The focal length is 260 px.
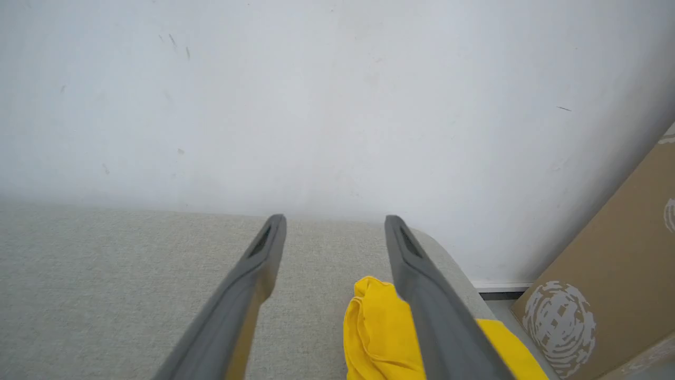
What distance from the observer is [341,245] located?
0.372 meters

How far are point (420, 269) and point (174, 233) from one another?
341mm

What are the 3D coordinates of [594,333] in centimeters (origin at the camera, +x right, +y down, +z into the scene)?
(58.5, 32.8, 55.3)

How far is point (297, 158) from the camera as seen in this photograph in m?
0.459

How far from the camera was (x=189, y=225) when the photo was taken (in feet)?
1.146

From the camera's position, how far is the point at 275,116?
0.414 metres

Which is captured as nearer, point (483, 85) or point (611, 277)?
point (483, 85)

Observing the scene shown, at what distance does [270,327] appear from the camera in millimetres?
240

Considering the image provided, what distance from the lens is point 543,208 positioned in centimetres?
61.2

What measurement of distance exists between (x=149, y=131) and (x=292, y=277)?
322 mm

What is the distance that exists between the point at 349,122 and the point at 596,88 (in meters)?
0.472

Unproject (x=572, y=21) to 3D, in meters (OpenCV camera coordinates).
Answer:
(0.383, -0.269, 0.396)

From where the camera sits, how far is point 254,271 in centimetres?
8.0

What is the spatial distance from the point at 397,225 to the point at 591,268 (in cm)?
76.6

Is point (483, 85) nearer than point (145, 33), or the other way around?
point (145, 33)

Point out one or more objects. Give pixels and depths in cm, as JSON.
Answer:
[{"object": "shirt", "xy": [375, 321], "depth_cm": 22.9}]

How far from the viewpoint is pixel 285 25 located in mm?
351

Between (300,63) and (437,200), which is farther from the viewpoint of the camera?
(437,200)
